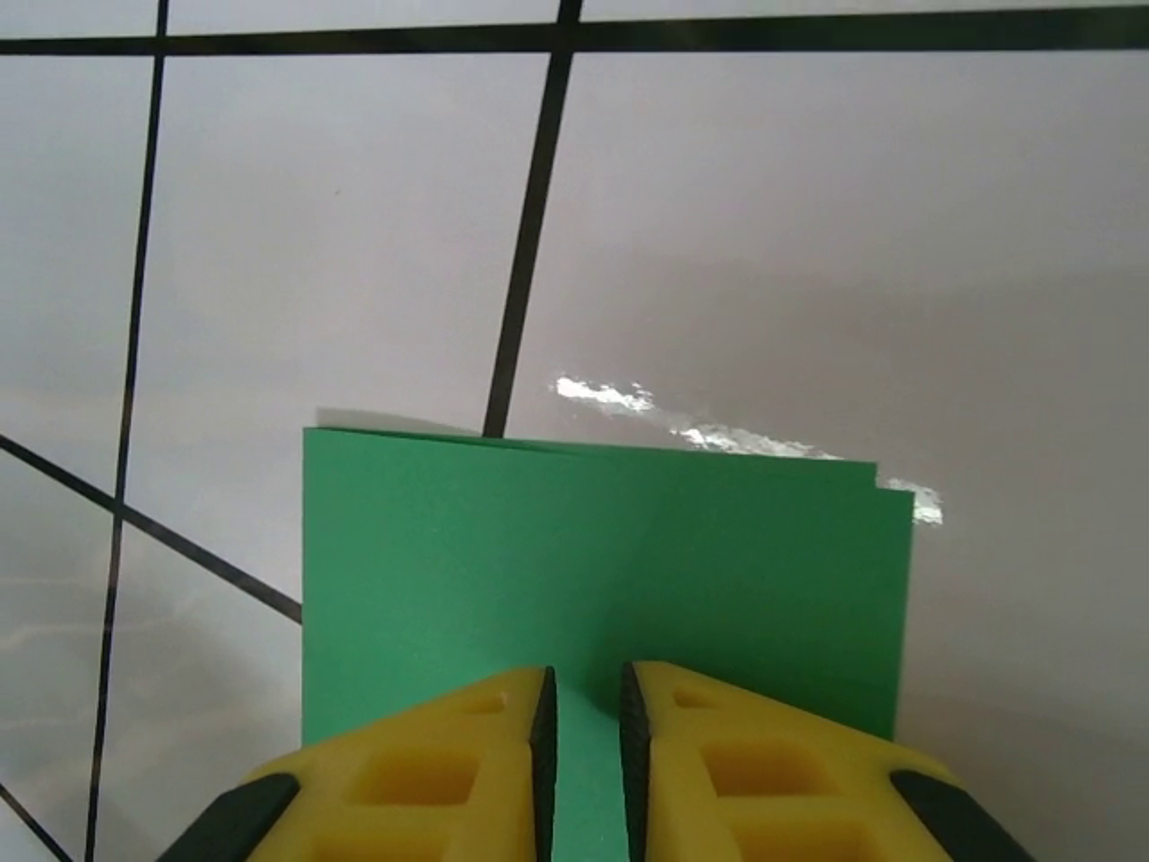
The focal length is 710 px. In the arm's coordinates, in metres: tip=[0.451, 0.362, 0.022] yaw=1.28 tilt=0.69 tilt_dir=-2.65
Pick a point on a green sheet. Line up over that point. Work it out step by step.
Green sheet: at (464, 557)
Where the gripper would land: (609, 687)
Gap right in the picture ~ -0.024 m
Gap up in the picture ~ 0.017 m
Picture right, in the arm's axes = (cos(yaw), sin(yaw)) = (cos(1.28), sin(1.28)) = (0.287, 0.958)
Picture up, in the arm's axes = (-sin(yaw), cos(yaw)) = (-0.958, 0.287)
Move = gap right * picture right + gap up * picture up = -0.024 * (0.287, 0.958) + 0.017 * (-0.958, 0.287) = (-0.023, -0.018) m
New position = tip + move = (0.451, 0.362) + (-0.023, -0.018) = (0.428, 0.344) m
Length of the move = sqrt((-0.023)**2 + (-0.018)**2) = 0.029 m
Already lined up (within 0.02 m)? 0.029 >= 0.02, so no
